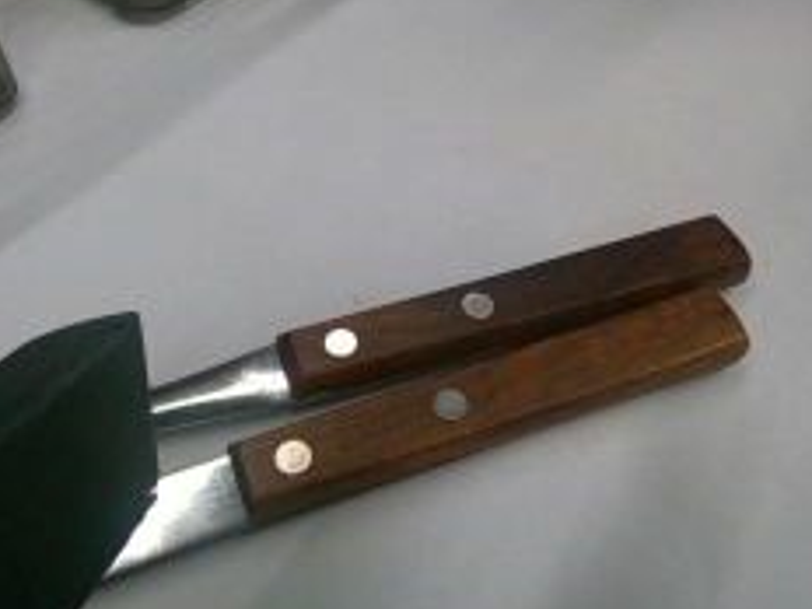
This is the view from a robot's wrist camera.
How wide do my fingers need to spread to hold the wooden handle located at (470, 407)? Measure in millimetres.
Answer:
14 millimeters
